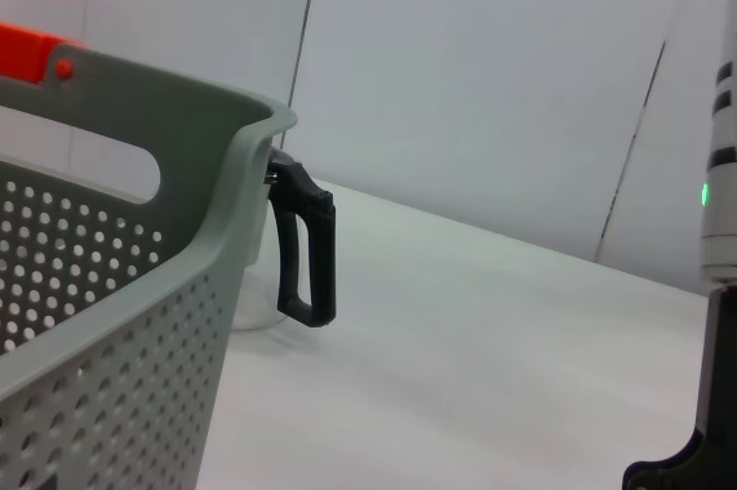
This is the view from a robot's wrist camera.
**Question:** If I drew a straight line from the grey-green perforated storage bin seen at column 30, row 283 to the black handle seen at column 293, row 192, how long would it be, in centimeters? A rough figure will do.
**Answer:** 18 cm

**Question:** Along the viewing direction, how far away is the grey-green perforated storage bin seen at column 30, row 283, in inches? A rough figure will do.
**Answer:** 15 in

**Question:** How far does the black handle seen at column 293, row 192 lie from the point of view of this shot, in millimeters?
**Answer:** 503 mm

